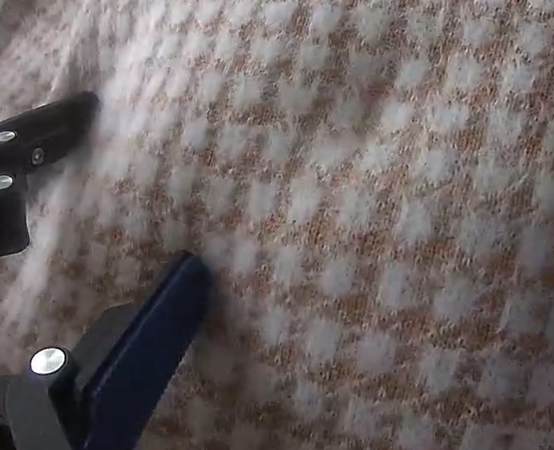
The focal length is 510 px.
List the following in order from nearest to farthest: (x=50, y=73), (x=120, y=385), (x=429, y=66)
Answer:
(x=120, y=385) → (x=429, y=66) → (x=50, y=73)

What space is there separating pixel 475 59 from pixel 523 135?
0.021m

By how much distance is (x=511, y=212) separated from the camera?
0.297ft

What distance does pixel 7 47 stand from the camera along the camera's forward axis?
20.6 cm

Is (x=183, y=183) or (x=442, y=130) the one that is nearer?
(x=442, y=130)

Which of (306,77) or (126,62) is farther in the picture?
(126,62)

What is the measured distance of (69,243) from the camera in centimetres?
13.6

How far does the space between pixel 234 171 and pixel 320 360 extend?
0.148 ft

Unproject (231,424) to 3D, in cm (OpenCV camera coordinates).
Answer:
(-1.1, 4.2, 10.3)

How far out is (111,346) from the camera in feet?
0.277

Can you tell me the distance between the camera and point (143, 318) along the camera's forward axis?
0.304 feet

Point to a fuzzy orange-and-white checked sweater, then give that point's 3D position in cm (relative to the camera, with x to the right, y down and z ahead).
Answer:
(502, 163), at (4.4, -1.1, 9.3)

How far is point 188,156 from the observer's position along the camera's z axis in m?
0.122

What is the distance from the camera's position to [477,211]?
0.092 metres

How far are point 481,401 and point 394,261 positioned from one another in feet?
0.105

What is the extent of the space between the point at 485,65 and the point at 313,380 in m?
0.076

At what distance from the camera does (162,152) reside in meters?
0.126

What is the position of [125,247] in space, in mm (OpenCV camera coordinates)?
(-38, 7, 124)
